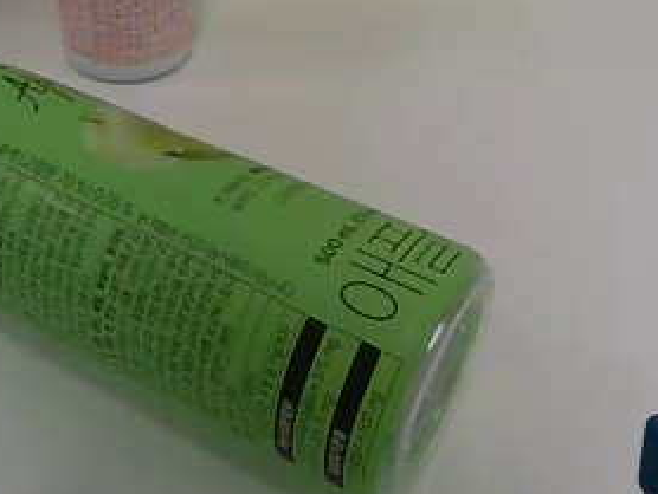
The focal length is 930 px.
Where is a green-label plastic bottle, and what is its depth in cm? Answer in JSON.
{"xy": [342, 341], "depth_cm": 19.7}
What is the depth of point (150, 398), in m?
0.250
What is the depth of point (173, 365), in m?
0.216
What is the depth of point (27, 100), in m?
0.247
